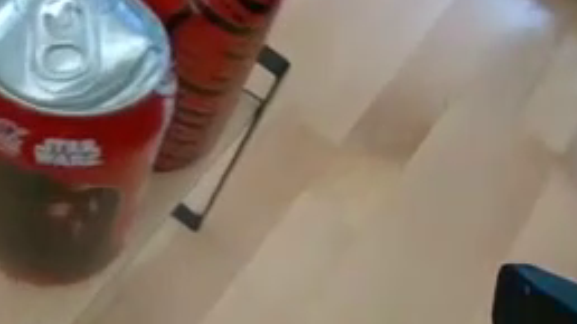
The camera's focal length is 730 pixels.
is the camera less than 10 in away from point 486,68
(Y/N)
N

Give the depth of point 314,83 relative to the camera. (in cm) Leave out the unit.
56.3

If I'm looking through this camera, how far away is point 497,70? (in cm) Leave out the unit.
63.2

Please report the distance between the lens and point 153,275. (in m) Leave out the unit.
0.446

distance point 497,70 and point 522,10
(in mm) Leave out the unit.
83

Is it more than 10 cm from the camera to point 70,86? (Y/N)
Y

